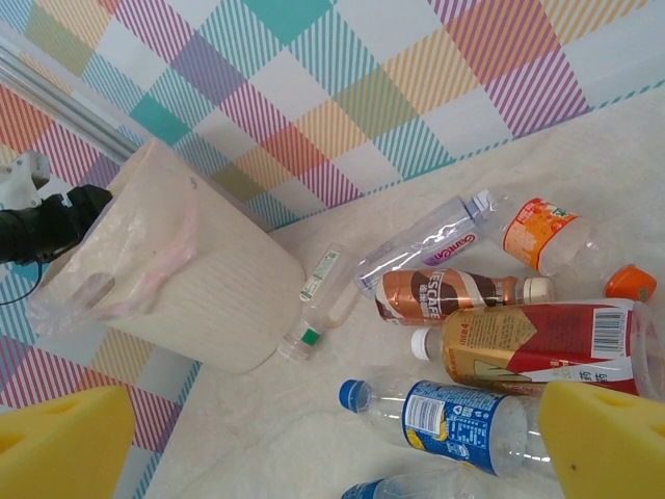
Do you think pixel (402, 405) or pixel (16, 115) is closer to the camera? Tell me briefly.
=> The nearer one is pixel (402, 405).
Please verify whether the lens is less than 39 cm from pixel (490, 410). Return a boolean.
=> true
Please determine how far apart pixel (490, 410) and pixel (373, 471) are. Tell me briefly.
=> My estimate is 16.0 cm.
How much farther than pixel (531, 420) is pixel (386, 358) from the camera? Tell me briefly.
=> Around 18.9 cm deeper.
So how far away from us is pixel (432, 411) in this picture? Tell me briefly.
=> It's 31.6 cm away.
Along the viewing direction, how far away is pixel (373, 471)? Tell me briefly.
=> Somewhere near 39.0 cm.
